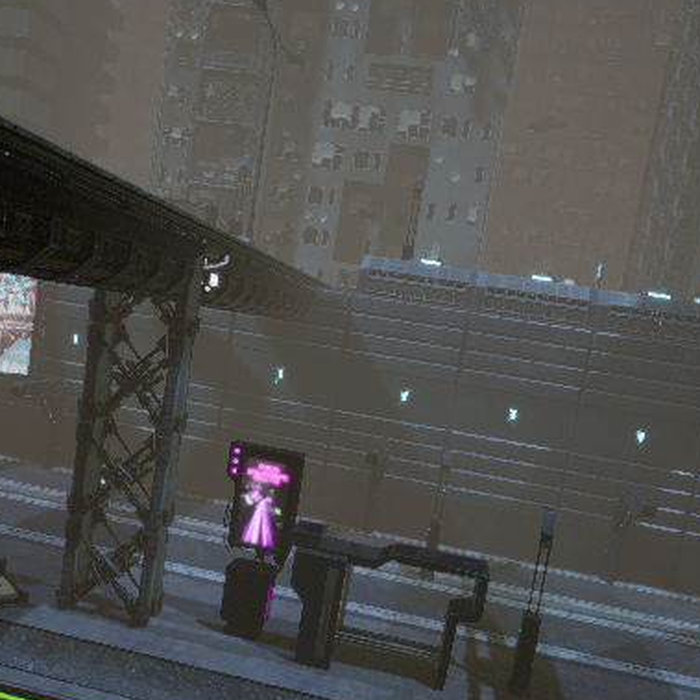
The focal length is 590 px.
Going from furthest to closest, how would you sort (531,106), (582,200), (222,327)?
(531,106)
(582,200)
(222,327)

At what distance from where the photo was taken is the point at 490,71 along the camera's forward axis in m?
43.1

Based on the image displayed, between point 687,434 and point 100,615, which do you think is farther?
point 687,434

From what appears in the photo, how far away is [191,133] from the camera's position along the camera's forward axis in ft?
145

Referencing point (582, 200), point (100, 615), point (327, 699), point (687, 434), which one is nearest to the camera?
point (327, 699)

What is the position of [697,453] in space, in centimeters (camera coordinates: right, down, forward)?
(1678, 507, 2756)

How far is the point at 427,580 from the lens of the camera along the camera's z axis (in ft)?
81.2

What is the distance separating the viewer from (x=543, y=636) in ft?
69.1

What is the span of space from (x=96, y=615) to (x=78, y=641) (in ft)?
4.40

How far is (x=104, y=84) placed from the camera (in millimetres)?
59285

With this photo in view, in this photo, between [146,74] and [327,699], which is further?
[146,74]

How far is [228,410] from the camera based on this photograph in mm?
31474

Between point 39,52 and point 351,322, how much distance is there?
4089 cm

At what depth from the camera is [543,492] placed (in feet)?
93.8

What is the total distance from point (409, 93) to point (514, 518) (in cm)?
3193

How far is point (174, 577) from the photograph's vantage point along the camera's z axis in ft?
71.1

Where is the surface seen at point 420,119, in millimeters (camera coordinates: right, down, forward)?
(5191, -16483, 44026)

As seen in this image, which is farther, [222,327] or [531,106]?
[531,106]

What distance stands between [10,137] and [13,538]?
18.9 metres

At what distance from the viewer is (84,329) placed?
109ft

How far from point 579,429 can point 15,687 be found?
24589 millimetres

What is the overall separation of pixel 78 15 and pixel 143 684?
2246 inches

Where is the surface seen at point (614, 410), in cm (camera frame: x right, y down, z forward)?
(1288, 306, 2810)
